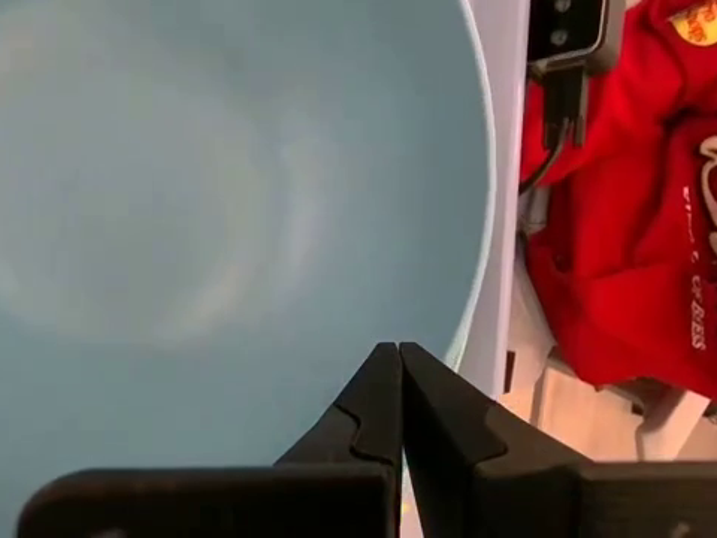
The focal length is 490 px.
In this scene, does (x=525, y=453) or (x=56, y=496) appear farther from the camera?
(x=525, y=453)

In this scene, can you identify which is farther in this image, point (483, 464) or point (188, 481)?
point (483, 464)

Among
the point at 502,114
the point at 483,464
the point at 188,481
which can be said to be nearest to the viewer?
the point at 188,481

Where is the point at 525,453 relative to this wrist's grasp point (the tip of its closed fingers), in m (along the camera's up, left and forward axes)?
(-0.003, -0.013, -0.050)

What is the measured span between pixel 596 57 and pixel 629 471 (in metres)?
0.27

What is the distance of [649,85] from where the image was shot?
508 mm

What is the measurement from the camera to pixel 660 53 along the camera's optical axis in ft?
1.64

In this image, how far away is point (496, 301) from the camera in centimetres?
23.6

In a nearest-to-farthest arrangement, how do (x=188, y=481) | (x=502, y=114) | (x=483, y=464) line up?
1. (x=188, y=481)
2. (x=483, y=464)
3. (x=502, y=114)

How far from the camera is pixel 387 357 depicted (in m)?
0.10

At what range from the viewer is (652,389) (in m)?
0.68

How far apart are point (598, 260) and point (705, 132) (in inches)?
6.88

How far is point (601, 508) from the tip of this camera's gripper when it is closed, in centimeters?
7.4

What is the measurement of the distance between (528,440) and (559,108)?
0.825ft

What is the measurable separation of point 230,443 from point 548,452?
11.4 centimetres

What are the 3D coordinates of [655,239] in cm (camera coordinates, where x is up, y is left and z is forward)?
(3.3, -34.1, 56.2)

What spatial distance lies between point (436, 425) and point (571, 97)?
0.25 meters

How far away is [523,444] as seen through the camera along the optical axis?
6.2 centimetres

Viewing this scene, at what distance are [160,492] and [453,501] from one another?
0.148 feet

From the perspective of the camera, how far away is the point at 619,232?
0.59 metres

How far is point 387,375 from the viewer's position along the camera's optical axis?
0.09m

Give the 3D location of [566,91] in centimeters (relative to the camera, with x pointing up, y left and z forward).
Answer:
(9.7, -11.3, 26.6)

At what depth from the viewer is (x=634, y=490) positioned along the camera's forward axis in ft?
0.12

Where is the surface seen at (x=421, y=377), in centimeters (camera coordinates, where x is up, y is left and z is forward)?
(-1.9, -1.1, 8.6)

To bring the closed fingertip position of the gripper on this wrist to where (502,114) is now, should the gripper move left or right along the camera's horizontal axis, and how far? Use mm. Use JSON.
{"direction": "right", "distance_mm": 60}
